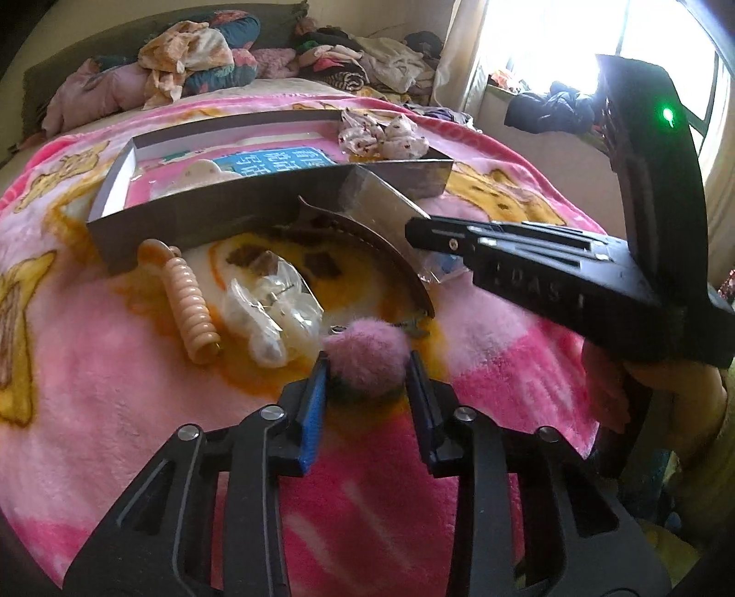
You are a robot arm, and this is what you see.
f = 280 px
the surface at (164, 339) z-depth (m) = 0.110
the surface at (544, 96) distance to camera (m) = 1.147
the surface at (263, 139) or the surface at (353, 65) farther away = surface at (353, 65)
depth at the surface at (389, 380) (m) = 0.106
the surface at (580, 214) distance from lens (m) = 0.380
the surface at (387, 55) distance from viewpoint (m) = 1.293
